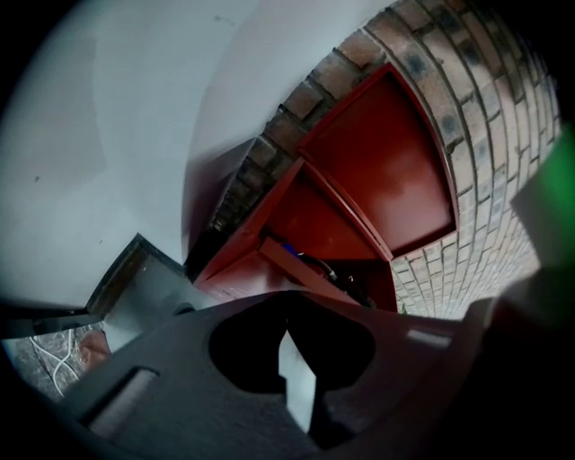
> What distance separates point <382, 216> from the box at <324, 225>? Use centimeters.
12.6 centimeters.
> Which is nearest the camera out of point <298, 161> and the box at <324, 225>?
Point <298, 161>.
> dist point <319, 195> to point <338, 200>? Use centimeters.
3.7 centimeters.
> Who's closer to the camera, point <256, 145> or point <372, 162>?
Point <372, 162>.
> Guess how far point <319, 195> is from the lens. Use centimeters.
25.0 centimeters.
